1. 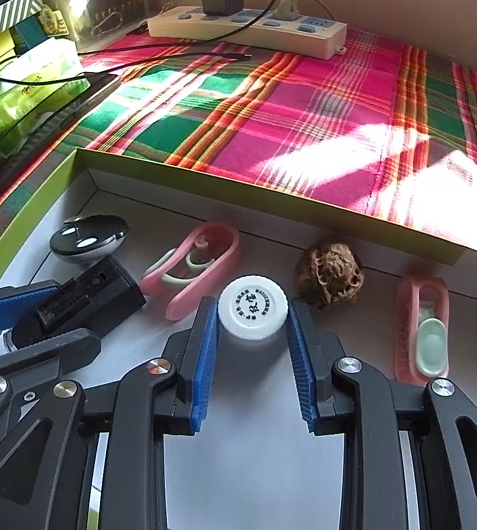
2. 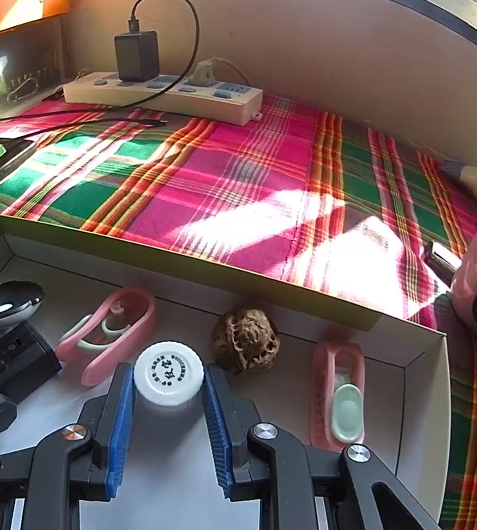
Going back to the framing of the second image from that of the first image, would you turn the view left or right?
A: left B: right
B: right
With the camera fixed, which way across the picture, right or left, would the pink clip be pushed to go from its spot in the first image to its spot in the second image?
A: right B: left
B: left
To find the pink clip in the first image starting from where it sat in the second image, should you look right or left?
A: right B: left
A: right
